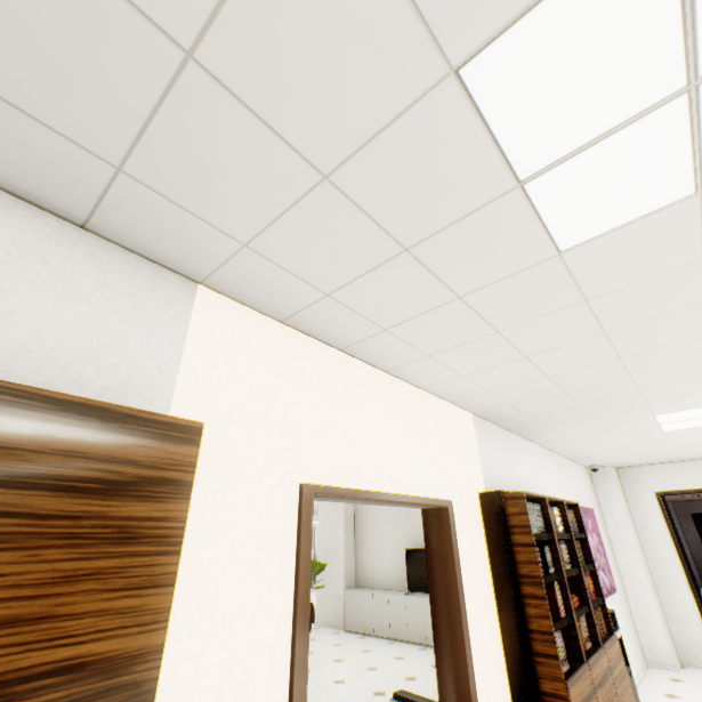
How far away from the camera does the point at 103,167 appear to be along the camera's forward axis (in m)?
1.25

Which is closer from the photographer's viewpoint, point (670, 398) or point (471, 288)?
point (471, 288)

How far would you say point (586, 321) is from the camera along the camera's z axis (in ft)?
7.17

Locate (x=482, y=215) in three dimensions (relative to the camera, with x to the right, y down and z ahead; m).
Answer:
(0.53, -0.55, 1.45)

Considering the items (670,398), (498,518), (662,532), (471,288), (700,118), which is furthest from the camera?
(662,532)

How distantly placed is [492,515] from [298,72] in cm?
340

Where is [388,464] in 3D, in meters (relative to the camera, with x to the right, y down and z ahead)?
(0.26, 0.77, 2.51)

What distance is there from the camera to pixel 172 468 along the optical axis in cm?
107

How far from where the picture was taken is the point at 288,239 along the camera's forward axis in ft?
5.12

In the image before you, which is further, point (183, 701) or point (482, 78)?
point (183, 701)

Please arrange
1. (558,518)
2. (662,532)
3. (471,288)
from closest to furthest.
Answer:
(471,288)
(558,518)
(662,532)

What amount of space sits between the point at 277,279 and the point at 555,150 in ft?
4.08

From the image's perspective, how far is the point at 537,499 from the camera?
3.53 metres

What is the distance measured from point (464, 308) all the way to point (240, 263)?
1216mm

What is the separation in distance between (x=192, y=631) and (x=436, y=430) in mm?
2256

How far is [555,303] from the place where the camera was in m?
2.01

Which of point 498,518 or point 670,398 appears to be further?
point 670,398

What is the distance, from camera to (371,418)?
253 cm

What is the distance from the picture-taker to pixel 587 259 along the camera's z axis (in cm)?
169

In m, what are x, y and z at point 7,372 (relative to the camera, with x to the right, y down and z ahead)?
(-1.10, 0.07, 1.19)

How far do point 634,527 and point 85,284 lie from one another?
8.79 m

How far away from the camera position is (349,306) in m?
2.02

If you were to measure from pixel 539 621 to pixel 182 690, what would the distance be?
2.62m
